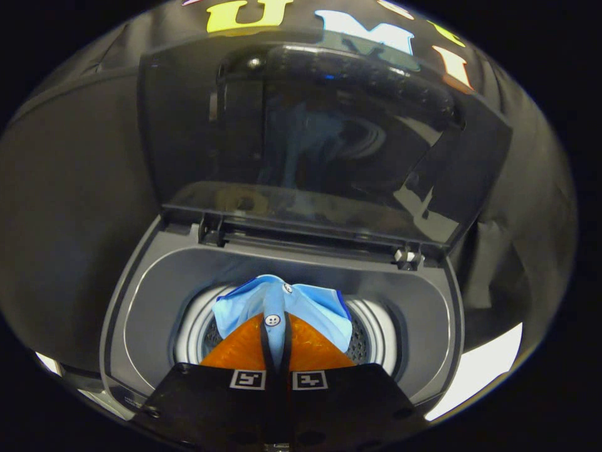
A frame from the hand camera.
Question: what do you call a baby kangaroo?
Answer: a joey

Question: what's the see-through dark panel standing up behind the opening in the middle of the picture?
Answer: it's the open lid of the machine.

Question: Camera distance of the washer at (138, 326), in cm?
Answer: 11.5

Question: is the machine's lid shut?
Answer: no, it's standing open.

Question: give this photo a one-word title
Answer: laundry

